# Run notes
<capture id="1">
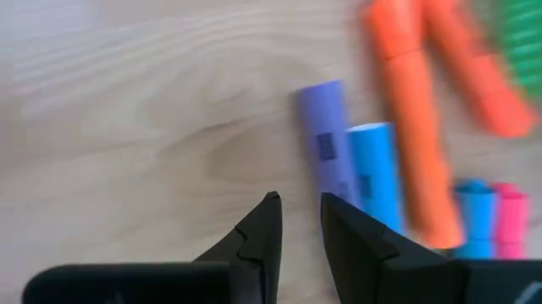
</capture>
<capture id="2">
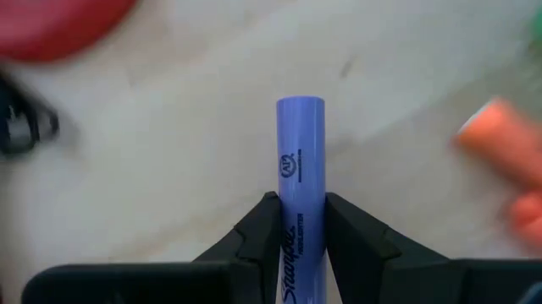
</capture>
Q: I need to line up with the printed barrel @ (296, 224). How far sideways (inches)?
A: Left 0.1 inches.
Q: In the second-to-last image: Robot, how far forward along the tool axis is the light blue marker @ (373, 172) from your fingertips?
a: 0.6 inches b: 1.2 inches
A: a
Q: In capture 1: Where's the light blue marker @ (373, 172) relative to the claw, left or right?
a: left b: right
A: b
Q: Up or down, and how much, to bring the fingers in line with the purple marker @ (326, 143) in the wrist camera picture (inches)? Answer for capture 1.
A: Up 0.7 inches.
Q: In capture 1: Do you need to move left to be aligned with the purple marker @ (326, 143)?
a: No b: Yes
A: a
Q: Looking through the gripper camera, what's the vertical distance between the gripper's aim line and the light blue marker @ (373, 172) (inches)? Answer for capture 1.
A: Up 0.3 inches.
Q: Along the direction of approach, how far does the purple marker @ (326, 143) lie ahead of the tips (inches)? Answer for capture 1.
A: 0.7 inches.
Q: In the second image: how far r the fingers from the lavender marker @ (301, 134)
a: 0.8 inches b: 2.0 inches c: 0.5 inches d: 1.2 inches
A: d
